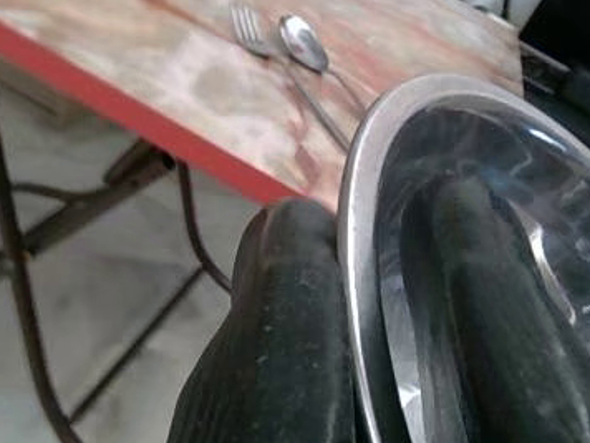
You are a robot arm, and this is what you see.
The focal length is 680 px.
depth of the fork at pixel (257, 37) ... 51 centimetres
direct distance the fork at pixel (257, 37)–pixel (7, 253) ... 43 centimetres
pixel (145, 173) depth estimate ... 74 centimetres
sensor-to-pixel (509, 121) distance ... 16 centimetres
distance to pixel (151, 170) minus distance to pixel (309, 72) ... 24 centimetres
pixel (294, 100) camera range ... 45 centimetres
